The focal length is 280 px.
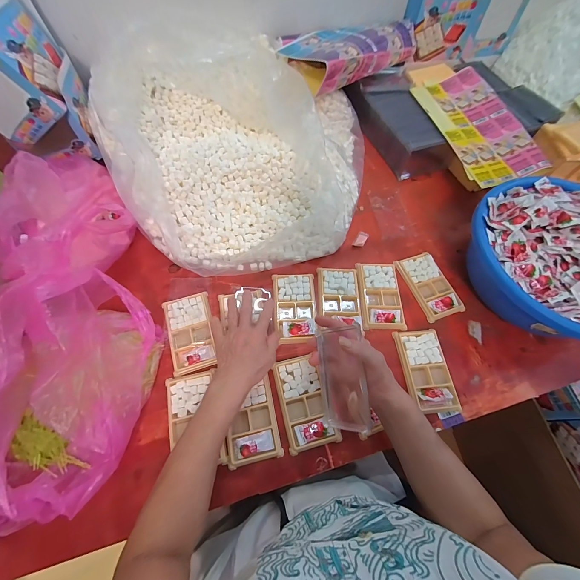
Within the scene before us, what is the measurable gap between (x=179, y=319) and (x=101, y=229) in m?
0.196

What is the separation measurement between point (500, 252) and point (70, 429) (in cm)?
69.4

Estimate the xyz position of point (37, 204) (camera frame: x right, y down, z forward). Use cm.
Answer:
(-39.0, -13.2, 43.1)

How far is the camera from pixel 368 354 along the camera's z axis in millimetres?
357

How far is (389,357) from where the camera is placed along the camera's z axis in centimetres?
49.6

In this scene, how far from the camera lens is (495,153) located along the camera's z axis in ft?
2.013

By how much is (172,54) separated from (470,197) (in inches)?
30.37

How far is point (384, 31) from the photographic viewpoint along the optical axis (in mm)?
664

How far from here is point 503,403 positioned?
456 mm

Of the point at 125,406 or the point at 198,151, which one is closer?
the point at 125,406

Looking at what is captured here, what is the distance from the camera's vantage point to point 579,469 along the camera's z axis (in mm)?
649

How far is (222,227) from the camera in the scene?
56.0 cm

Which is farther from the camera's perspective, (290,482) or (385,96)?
(385,96)

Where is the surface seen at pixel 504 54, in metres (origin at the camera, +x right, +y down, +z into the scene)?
(0.614, -0.673, 0.798)

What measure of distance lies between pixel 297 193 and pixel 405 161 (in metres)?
0.273

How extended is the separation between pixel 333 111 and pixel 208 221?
424 millimetres

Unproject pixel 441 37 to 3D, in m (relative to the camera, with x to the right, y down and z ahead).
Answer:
(0.395, -0.659, 0.727)

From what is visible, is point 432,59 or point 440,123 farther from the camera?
point 432,59

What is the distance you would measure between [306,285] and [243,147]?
0.328m

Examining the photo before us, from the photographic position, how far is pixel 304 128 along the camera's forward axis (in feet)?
1.667

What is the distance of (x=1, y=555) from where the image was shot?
1.167ft

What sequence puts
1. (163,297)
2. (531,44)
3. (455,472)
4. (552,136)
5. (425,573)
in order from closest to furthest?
(425,573)
(455,472)
(163,297)
(552,136)
(531,44)

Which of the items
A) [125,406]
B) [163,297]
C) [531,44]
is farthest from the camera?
[531,44]
